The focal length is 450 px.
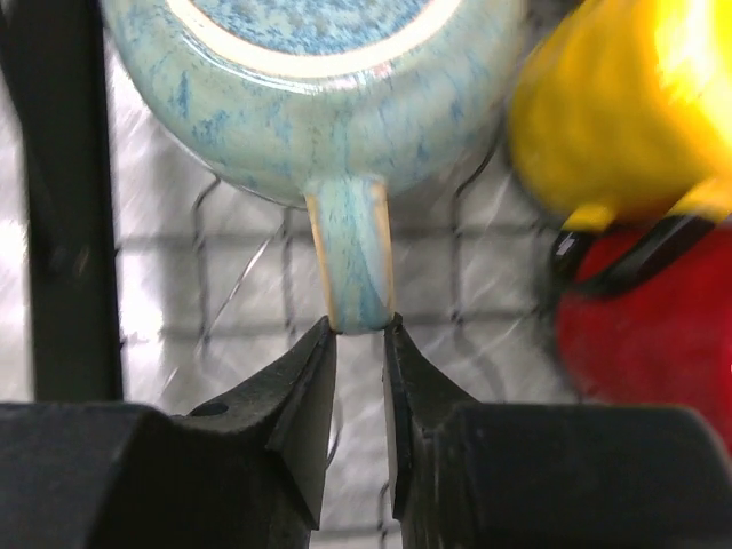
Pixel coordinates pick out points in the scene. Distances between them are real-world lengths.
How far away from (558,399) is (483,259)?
0.08 metres

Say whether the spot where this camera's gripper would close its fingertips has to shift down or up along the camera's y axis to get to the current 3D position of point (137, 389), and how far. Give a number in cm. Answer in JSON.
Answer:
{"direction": "down", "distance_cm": 3.4}

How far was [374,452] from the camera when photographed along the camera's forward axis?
0.697ft

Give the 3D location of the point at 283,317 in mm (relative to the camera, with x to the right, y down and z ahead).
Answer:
(-42, 20, 206)

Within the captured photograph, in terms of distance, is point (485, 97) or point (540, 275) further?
point (540, 275)

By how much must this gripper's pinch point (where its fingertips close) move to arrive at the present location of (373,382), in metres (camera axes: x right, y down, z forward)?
(0.005, 0.033, 0.062)

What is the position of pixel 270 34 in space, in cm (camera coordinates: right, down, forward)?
(-2.1, -4.8, 9.0)

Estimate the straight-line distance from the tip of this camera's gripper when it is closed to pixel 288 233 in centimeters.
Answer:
7.4

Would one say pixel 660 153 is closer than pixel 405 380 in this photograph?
No

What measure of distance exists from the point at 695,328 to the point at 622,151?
54 millimetres

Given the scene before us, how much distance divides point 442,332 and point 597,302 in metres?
0.07

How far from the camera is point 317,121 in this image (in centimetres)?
9.5

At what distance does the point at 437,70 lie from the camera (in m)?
0.10

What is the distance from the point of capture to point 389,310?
0.389ft

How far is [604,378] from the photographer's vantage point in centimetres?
16.7

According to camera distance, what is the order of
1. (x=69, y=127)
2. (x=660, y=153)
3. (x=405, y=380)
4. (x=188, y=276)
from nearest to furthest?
(x=405, y=380)
(x=660, y=153)
(x=69, y=127)
(x=188, y=276)

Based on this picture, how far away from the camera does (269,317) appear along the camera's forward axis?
20.5 centimetres

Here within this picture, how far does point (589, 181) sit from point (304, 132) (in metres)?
0.10

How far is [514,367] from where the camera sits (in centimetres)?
21.8

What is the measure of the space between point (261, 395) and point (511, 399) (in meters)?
0.17

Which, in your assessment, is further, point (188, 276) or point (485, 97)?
point (188, 276)

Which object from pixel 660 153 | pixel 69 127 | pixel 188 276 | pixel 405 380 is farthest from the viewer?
pixel 188 276

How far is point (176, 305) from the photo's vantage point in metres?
0.20

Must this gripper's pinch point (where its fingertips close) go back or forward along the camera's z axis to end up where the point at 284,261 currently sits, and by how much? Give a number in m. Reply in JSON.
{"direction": "forward", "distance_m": 0.056}

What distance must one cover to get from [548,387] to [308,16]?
0.20m

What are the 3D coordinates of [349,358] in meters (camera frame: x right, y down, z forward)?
(-0.012, 0.040, 0.209)

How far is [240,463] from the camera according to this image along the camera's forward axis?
1.99 inches
